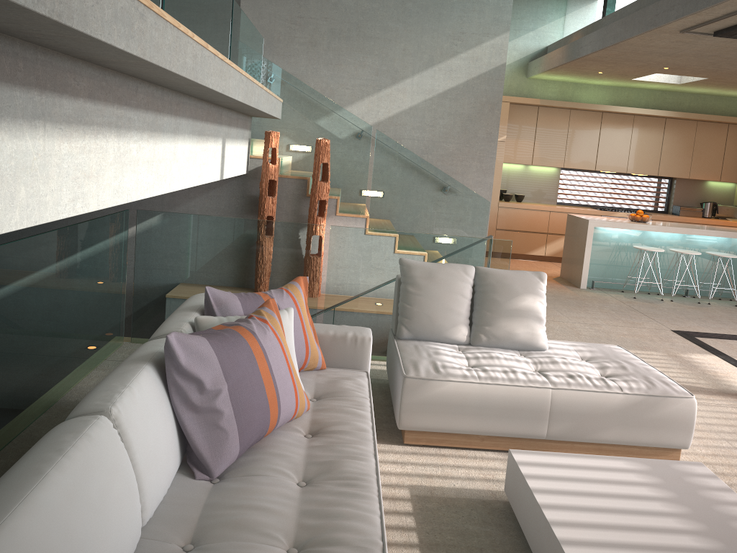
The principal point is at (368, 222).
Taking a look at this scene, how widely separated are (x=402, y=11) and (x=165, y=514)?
6.88m

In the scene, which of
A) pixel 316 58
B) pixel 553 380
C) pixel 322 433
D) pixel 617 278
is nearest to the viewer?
pixel 322 433

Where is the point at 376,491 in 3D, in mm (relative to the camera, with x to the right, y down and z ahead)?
(28, 911, 2160)

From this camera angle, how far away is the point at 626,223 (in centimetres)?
817

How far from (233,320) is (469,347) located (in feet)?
5.71

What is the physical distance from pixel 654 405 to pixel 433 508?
1371 millimetres

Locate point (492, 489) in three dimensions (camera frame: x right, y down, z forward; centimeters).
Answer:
(59, 126, 301)

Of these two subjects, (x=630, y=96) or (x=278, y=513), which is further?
(x=630, y=96)

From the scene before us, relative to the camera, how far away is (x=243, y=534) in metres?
1.86

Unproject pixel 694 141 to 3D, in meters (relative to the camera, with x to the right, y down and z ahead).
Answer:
(5.31, -1.33, 10.37)

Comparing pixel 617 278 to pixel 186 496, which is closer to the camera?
pixel 186 496

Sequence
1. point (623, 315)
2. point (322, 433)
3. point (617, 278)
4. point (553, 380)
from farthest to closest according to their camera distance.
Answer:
point (617, 278), point (623, 315), point (553, 380), point (322, 433)

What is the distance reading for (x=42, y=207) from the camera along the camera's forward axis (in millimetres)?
2113

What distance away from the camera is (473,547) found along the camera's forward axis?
8.35 ft

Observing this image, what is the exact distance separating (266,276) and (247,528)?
2.81m

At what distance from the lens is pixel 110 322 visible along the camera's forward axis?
430cm

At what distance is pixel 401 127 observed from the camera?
794cm

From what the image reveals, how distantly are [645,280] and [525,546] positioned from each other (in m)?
6.63

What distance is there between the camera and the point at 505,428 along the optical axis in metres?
3.34

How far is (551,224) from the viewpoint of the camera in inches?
403

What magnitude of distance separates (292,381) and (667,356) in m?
4.17

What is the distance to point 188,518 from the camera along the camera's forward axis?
75.8 inches

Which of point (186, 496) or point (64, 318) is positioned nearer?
point (186, 496)
